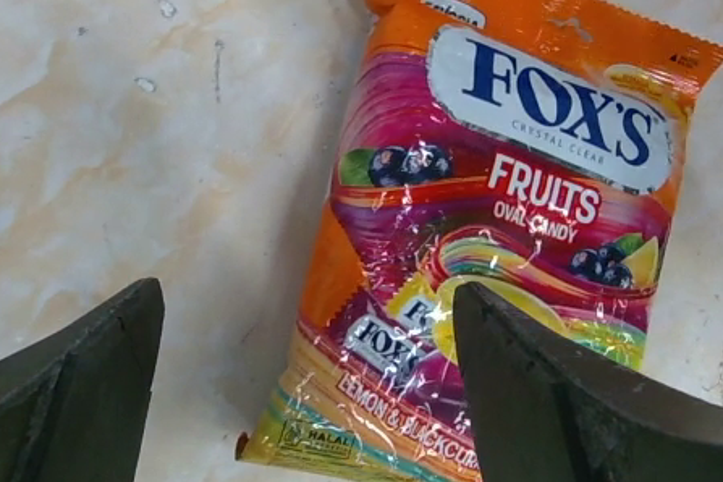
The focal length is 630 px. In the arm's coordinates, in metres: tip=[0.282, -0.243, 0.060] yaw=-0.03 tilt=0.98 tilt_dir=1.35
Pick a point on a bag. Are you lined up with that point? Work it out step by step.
Bag: at (510, 160)
Where the gripper would land if it went straight down: (271, 292)
Gap right in the picture ≈ 0.068 m
Gap up in the picture ≈ 0.038 m
Picture right, in the arm's axes = (cos(yaw), sin(yaw)) = (cos(-0.03), sin(-0.03)) = (1.000, -0.030)
Picture up, in the arm's axes = (-sin(yaw), cos(yaw)) = (0.030, 1.000)
Move = gap right × picture right + gap up × picture up = 0.068 × (1.000, -0.030) + 0.038 × (0.030, 1.000) = (0.069, 0.036) m
Goal = tip + move = (0.282, -0.243) + (0.069, 0.036) = (0.351, -0.207) m
Length of the move = √(0.069² + 0.036²) = 0.078 m
Lined up (within 0.02 m)? 0.078 ≥ 0.02, so no
